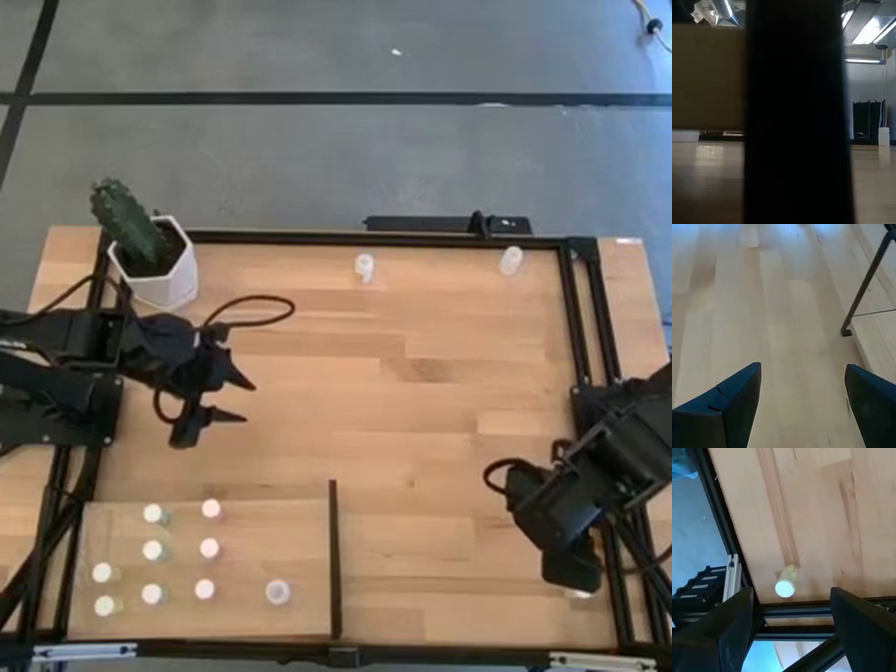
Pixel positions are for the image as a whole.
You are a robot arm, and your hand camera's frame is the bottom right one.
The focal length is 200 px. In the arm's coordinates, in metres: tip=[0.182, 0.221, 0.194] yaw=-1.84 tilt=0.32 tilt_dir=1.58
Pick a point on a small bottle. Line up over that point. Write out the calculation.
Small bottle: pixel (786, 586)
Spot straight below the gripper: (827, 513)
Gap right in the image ~ -0.040 m
Gap up in the image ~ -0.091 m
Image right, in the arm's axes = (cos(yaw), sin(yaw)) = (cos(-1.84), sin(-1.84)) = (-0.266, -0.964)
Image up, in the arm's axes = (-sin(yaw), cos(yaw)) = (0.964, -0.266)
Move = gap right * image right + gap up * image up = -0.040 * (-0.266, -0.964) + (-0.091) * (0.964, -0.266) = (-0.077, 0.063) m
New position = tip + move = (0.182, 0.221) + (-0.077, 0.063) = (0.105, 0.284) m
Length of the move = sqrt((-0.077)**2 + 0.063**2) = 0.099 m
Lined up before moving (within 0.02 m)? 0.099 >= 0.02, so no
